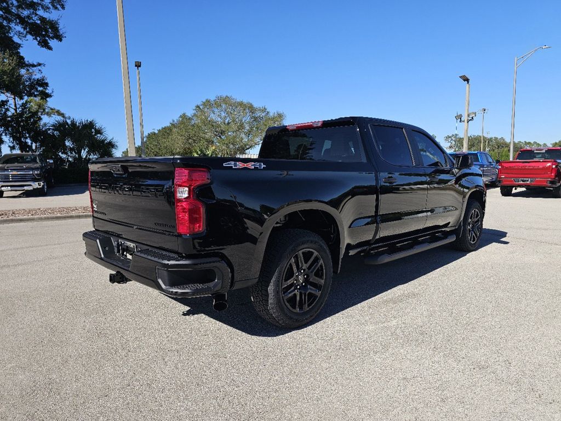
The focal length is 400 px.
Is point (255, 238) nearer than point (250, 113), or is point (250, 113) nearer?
point (255, 238)

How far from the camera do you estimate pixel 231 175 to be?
2.88 m

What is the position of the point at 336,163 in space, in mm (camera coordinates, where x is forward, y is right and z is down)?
(3758, 524, -446)

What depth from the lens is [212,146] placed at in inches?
2223

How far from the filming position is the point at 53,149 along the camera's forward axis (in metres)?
24.8

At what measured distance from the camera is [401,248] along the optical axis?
190 inches

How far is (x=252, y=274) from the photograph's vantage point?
3.08m

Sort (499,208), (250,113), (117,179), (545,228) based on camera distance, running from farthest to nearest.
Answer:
(250,113) > (499,208) > (545,228) > (117,179)

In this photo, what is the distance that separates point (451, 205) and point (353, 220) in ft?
7.86

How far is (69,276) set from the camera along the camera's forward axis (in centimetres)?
502

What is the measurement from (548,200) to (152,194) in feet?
50.7

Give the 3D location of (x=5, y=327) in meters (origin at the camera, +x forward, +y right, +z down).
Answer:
(3.54, -2.43, 1.04)

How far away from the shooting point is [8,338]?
3.31 metres

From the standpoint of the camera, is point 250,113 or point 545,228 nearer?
point 545,228

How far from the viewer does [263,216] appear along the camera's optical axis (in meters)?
3.07

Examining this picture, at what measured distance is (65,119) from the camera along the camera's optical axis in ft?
82.7

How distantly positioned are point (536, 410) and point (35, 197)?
60.1 ft

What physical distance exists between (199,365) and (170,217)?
3.52ft

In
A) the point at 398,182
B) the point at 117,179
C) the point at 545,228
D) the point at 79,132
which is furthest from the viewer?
the point at 79,132

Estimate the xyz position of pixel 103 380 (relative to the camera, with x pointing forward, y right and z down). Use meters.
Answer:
(2.65, -1.18, 1.13)

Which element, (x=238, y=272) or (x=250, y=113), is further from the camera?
(x=250, y=113)

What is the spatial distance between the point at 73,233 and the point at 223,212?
650 centimetres

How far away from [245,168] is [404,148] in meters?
2.62
